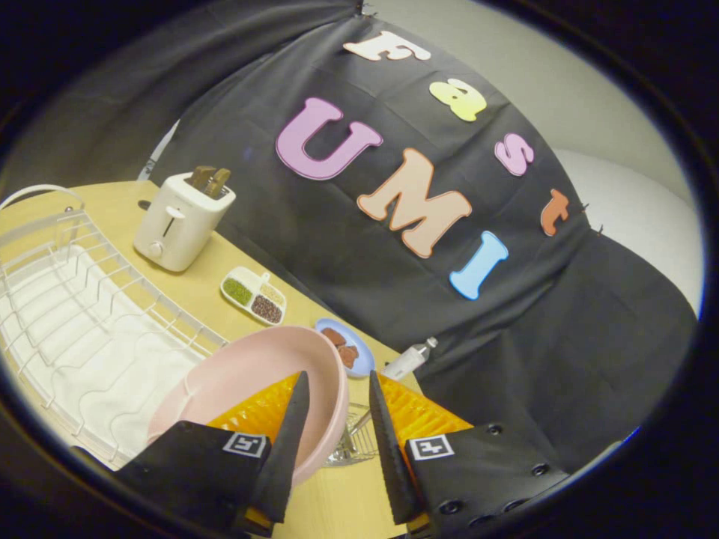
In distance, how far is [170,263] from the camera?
375 millimetres

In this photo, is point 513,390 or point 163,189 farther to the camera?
point 513,390

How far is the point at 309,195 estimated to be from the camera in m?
0.76

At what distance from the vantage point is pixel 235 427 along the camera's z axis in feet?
0.23

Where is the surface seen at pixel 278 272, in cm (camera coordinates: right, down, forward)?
(-28.2, 0.9, 82.0)

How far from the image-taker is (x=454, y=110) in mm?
738

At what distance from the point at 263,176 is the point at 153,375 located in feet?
2.40

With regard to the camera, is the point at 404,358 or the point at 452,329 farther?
the point at 452,329

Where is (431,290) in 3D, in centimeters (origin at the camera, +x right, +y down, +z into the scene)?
(27.4, 9.2, 91.0)

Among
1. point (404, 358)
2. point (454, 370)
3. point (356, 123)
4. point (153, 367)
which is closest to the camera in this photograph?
point (153, 367)

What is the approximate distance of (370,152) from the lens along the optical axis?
743 mm

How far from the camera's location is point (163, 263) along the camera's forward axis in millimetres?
367

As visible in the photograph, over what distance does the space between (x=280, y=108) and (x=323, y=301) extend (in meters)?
0.82

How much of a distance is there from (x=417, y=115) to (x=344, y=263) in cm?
69.6

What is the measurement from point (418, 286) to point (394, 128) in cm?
67.3

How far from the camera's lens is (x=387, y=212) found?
81.0 centimetres

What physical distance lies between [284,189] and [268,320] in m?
0.50

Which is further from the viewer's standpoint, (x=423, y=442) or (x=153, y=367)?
(x=153, y=367)

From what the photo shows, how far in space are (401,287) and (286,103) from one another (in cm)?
88.5

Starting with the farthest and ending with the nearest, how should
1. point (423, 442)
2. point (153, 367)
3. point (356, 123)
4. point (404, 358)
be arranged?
point (356, 123) → point (404, 358) → point (153, 367) → point (423, 442)

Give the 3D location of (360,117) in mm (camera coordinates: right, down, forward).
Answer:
(11, -611, 700)

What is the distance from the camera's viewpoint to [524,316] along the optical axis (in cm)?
99.8

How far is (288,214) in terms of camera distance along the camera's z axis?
768 mm
